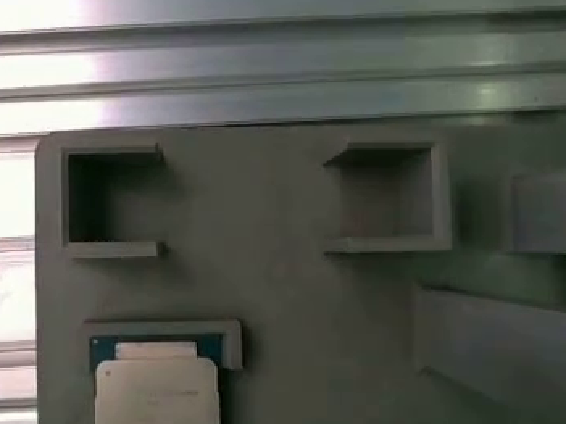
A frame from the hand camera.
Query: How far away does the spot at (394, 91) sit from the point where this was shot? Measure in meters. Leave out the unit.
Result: 0.260
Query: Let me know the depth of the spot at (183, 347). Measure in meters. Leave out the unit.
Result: 0.223
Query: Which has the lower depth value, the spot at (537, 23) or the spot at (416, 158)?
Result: spot at (416, 158)
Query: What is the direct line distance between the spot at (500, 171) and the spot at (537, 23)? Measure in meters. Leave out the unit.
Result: 0.064
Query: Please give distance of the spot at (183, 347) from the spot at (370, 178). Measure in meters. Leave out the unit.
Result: 0.094
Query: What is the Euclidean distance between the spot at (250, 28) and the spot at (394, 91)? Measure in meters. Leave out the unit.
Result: 0.061
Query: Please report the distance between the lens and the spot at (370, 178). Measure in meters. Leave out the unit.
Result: 0.249
